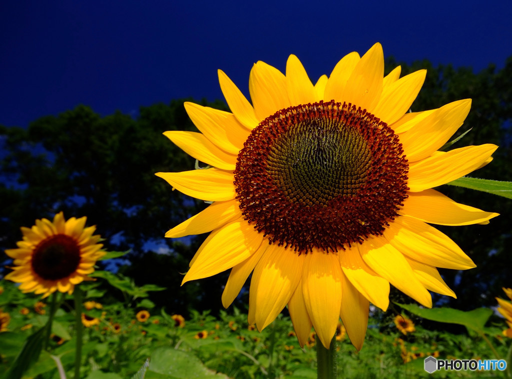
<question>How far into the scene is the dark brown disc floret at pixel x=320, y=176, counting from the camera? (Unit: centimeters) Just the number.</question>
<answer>24.0</answer>
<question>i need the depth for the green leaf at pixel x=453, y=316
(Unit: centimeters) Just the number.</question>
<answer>26.7</answer>
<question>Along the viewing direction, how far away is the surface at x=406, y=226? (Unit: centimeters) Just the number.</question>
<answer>22.3</answer>
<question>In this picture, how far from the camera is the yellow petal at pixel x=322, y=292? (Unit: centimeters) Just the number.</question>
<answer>20.9</answer>
